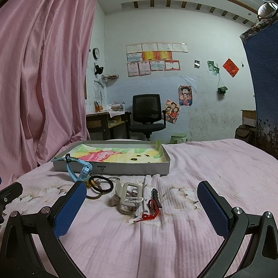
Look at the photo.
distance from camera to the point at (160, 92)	2.18 m.
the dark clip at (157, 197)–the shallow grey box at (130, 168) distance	0.12 m.
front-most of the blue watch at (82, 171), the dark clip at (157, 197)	The dark clip.
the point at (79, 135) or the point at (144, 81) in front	The point at (79, 135).
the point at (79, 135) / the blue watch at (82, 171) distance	0.92 m.
